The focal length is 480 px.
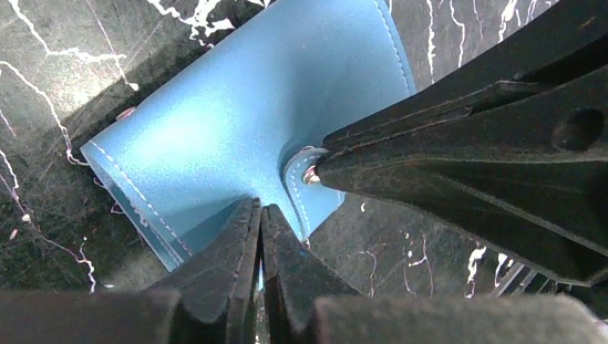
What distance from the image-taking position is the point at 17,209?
0.411 ft

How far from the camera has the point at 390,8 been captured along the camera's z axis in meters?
0.206

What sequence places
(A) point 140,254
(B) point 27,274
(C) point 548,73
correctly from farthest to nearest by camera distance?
(A) point 140,254, (B) point 27,274, (C) point 548,73

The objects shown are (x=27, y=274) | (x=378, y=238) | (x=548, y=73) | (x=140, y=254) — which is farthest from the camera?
(x=378, y=238)

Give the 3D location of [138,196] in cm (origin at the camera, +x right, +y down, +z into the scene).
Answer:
(-4.4, 0.6, 12.5)

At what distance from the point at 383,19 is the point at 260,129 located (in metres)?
0.059

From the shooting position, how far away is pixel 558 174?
0.391 ft

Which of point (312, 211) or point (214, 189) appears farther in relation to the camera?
point (312, 211)

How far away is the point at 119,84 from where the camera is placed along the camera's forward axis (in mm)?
135

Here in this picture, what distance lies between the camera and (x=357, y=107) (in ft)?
0.541

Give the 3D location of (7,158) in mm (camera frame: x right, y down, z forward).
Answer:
(-79, -3, 120)

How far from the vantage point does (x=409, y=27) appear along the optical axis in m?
0.218

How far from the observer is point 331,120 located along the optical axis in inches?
6.27

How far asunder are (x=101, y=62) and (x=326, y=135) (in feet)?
0.240

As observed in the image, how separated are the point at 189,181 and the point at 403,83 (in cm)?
8.8

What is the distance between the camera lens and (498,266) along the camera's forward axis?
0.360 metres

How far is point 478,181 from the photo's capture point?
0.127 meters

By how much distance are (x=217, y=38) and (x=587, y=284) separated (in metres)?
0.129

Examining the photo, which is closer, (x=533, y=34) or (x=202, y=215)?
(x=533, y=34)

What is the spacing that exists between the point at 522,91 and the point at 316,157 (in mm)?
67

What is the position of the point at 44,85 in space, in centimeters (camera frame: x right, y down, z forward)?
(-6.9, -2.3, 12.1)

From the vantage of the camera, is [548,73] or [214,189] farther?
[214,189]

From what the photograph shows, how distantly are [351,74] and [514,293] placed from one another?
0.301 m
